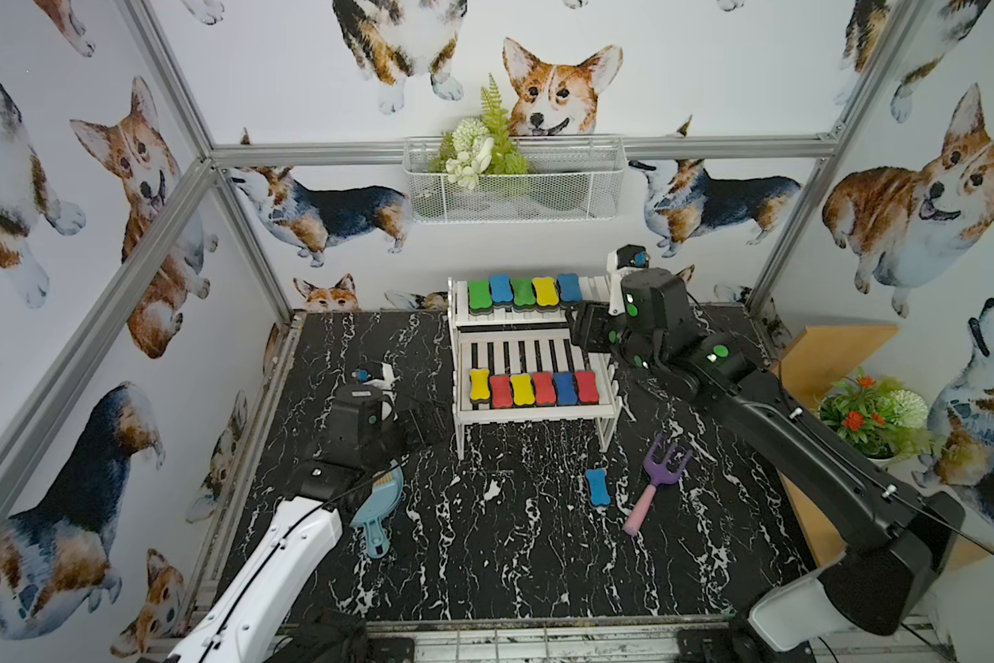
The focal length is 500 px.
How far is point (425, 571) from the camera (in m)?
0.847
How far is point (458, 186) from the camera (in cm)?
85.8
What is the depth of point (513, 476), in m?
0.959
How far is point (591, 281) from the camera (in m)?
0.904
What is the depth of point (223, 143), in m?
0.935
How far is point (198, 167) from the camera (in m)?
0.913
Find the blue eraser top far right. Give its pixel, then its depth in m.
(599, 495), 0.920 m
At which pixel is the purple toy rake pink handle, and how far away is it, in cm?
(668, 470), 95.9 cm
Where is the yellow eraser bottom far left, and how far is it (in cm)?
(479, 377), 92.3 cm
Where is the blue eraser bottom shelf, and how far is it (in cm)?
(566, 394), 89.6 cm
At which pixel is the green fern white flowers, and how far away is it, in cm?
(472, 145), 81.5 cm
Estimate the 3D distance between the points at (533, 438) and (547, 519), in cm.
17.0
